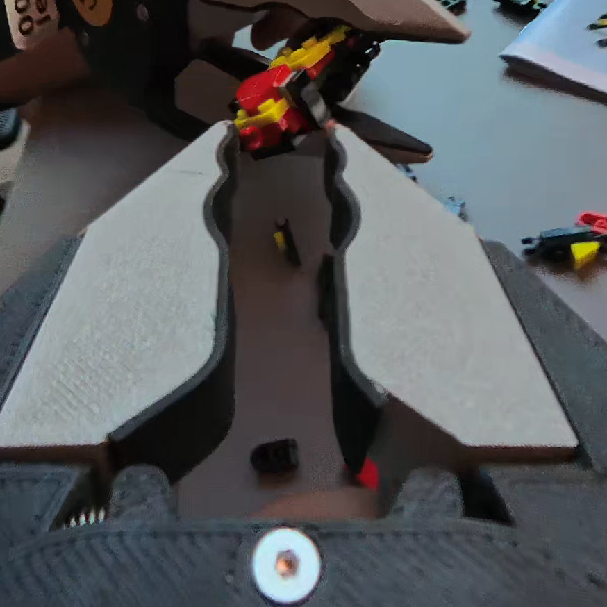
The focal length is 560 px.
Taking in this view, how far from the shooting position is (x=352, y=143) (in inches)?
4.64

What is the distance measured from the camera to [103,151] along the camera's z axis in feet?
0.953

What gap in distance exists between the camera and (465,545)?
5.8 cm

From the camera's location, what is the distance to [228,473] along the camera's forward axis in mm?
193
